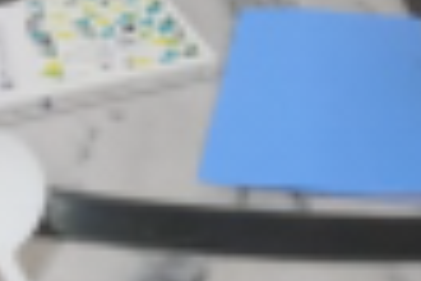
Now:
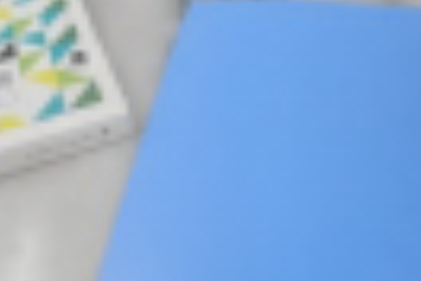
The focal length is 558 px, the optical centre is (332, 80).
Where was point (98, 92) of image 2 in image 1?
[198, 49]
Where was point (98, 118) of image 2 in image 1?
[197, 63]
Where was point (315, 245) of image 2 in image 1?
[328, 125]
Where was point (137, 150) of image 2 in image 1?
[221, 82]
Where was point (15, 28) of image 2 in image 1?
[130, 15]
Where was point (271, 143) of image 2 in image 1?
[299, 80]
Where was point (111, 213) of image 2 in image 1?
[209, 111]
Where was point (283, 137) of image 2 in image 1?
[307, 77]
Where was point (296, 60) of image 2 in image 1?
[311, 42]
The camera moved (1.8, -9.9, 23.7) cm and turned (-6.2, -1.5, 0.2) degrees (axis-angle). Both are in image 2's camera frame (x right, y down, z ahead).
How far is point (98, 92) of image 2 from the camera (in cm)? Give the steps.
In image 1: (198, 49)
Lens distortion: too large to triangulate
Depth by eye ≈ 32.4 cm
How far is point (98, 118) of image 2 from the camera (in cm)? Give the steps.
In image 1: (197, 63)
Lens distortion: too large to triangulate
Depth by eye ≈ 30.9 cm
